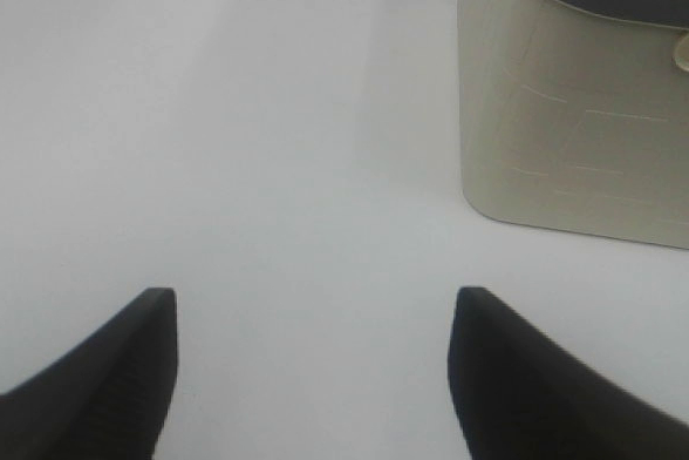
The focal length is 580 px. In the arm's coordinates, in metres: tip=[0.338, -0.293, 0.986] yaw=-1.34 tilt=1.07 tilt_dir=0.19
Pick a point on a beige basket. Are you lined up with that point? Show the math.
Beige basket: at (572, 115)
Going straight down, the gripper lands: below the image
Gap right in the image ≈ 0.162 m
Gap up in the image ≈ 0.189 m
Image right, in the arm's axes = (cos(yaw), sin(yaw)) = (cos(-1.34), sin(-1.34)) = (0.229, -0.973)
Image up, in the arm's axes = (-sin(yaw), cos(yaw)) = (0.973, 0.229)
Move = gap right * image right + gap up * image up = 0.162 * (0.229, -0.973) + 0.189 * (0.973, 0.229) = (0.221, -0.114) m
Goal = tip + move = (0.338, -0.293) + (0.221, -0.114) = (0.559, -0.407) m
Length of the move = sqrt(0.221^2 + (-0.114)^2) = 0.249 m
Lined up (within 0.02 m)? 0.249 >= 0.02, so no
